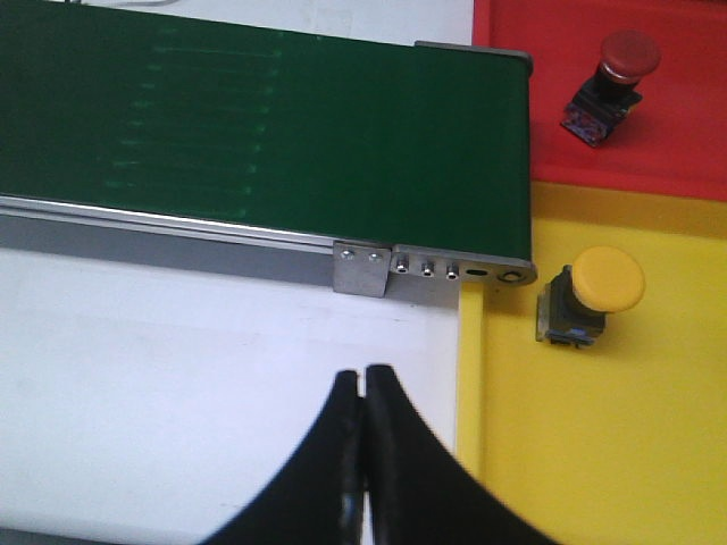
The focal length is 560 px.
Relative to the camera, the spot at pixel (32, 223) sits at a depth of 38.3cm.
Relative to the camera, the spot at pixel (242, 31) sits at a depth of 37.1cm.
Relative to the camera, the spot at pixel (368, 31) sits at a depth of 47.0cm.
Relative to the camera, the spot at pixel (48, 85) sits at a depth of 34.6cm.
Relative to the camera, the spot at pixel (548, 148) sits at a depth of 42.5cm.
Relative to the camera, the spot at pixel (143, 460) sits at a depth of 31.9cm.
